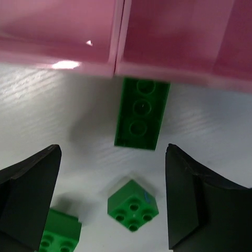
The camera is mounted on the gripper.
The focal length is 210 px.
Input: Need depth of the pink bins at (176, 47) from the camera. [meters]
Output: ~0.142 m
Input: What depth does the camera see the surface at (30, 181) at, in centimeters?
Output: ~9.4 cm
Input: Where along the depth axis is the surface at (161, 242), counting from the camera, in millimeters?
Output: ~213 mm
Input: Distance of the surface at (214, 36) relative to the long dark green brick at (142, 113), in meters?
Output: ~0.070 m
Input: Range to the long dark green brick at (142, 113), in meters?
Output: ~0.150 m
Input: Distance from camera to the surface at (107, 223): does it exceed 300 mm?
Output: nope
